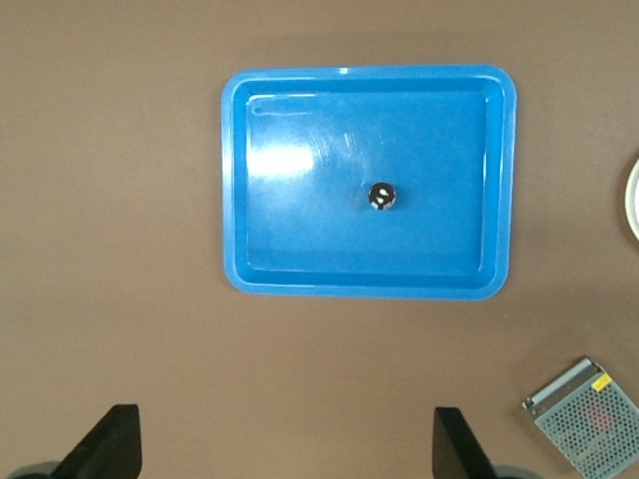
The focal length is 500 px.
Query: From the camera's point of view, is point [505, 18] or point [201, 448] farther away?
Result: Point [201, 448].
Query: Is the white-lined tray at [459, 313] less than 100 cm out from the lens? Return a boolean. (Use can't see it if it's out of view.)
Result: can't see it
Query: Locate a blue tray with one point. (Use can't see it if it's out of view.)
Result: [289, 229]
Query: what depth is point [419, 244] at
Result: About 60.3 cm.
